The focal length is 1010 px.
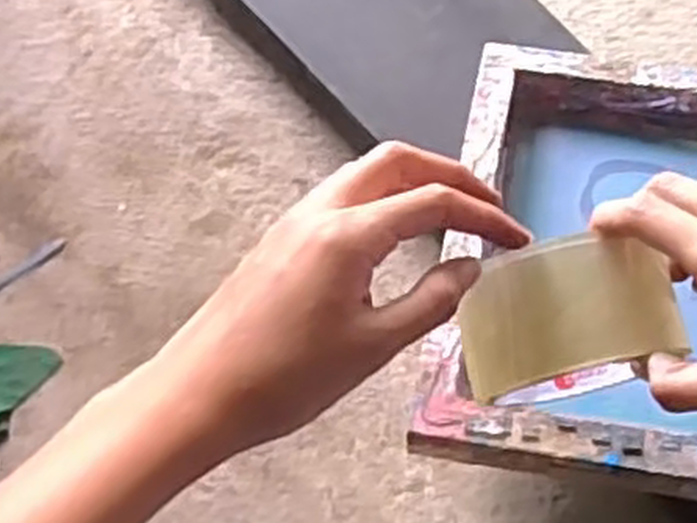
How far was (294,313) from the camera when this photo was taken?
0.326m

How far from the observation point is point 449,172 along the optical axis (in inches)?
14.85

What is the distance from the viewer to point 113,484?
30.3cm

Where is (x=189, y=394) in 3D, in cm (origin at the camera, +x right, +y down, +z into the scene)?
(-4.6, 3.8, 31.5)

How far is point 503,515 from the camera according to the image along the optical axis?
2.380 feet

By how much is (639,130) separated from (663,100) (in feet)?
0.103

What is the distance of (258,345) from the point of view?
0.323m

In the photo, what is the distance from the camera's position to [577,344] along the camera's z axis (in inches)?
14.77

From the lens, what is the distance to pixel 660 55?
0.948 metres

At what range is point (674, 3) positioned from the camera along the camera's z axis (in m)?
0.971

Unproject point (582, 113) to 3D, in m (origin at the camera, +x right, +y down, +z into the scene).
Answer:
(0.194, -0.123, 0.815)

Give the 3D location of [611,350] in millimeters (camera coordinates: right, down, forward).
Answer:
(97, 32, 371)

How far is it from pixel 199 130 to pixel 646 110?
406 mm

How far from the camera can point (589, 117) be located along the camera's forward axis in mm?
816
